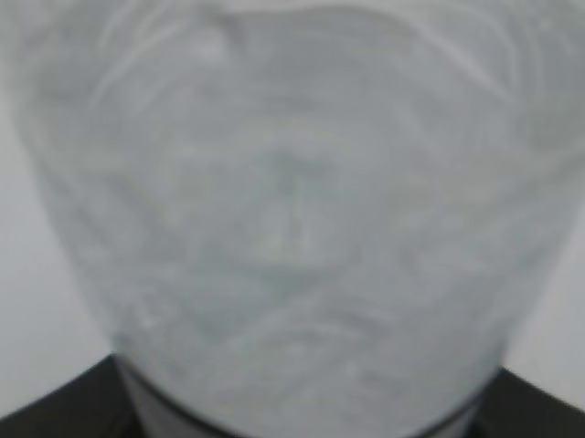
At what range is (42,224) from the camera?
30.3cm

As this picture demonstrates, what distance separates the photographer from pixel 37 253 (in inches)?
11.23

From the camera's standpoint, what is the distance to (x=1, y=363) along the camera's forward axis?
0.232 metres

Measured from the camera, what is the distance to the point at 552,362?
21.8 centimetres

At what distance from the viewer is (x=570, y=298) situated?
244mm

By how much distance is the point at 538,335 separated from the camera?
0.230m

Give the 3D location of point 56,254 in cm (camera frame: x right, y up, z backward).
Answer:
(-15.0, -3.2, -28.4)

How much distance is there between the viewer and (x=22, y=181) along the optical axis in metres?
0.335

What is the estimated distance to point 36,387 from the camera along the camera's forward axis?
0.222 meters

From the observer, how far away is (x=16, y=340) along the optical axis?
24.1 cm
